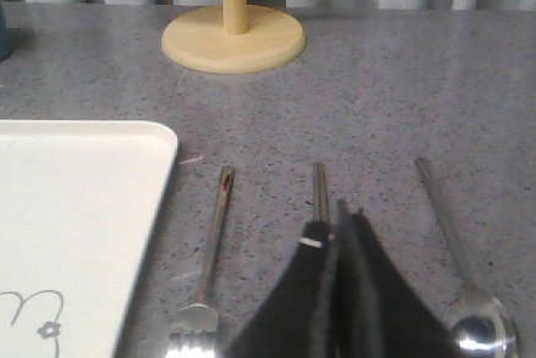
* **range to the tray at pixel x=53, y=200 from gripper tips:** 0.349 metres
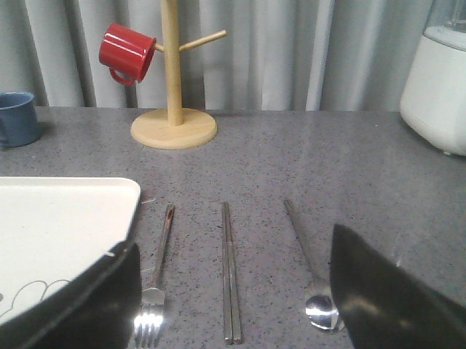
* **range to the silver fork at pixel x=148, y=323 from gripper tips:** 0.228 metres
